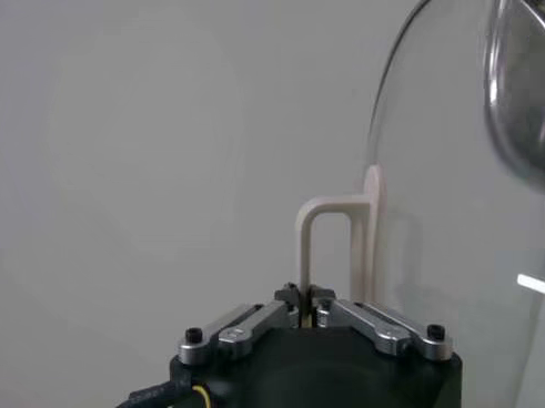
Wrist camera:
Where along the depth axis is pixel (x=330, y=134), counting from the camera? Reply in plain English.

Along the camera's viewing axis, pixel (x=330, y=134) is 0.52 m out.

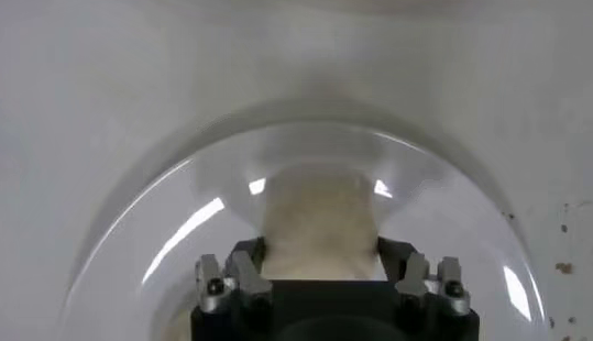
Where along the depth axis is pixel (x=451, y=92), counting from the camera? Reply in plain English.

Along the camera's viewing axis, pixel (x=451, y=92) is 0.26 m out.

